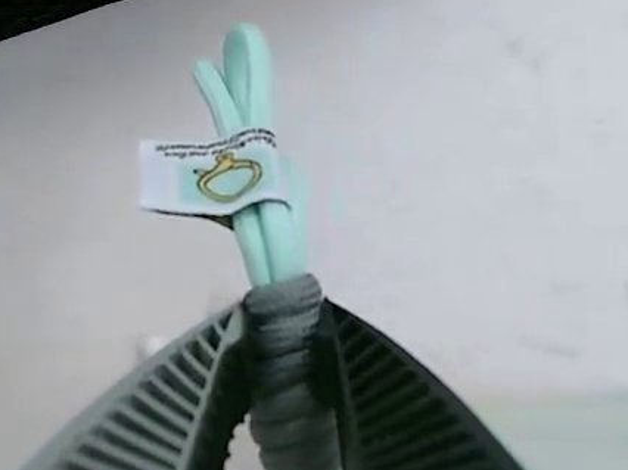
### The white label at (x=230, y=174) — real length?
Around 0.029 m, longest side.

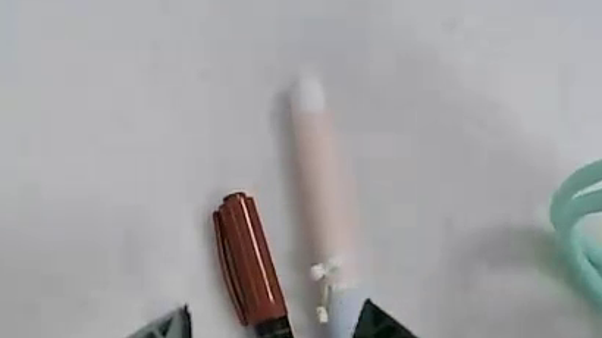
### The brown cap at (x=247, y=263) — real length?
Around 0.041 m, longest side.

